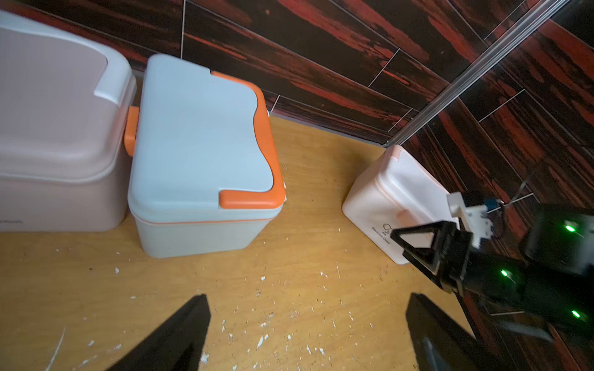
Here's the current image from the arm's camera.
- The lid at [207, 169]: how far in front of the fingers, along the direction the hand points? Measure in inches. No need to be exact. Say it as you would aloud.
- Six inches
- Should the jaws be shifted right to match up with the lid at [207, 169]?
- No
